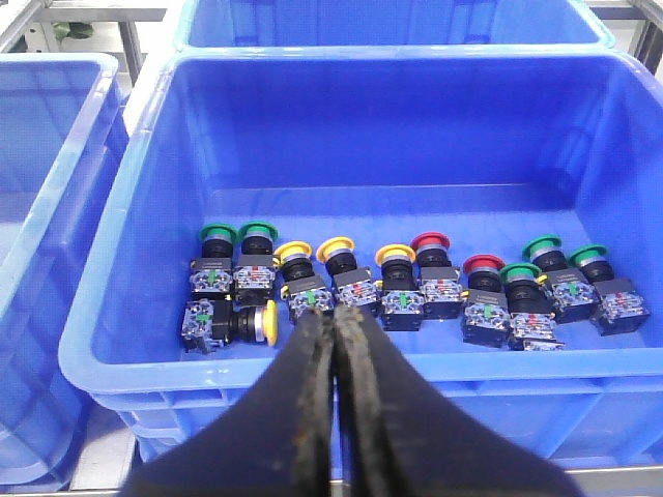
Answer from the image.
Find any box. Give the pixel, then the depth in m. Answer "skip" if you can't see it.
=> x=104, y=348, 0.275 meters
What is the distance between the camera and the spot at pixel x=80, y=104?
=> 0.473 meters
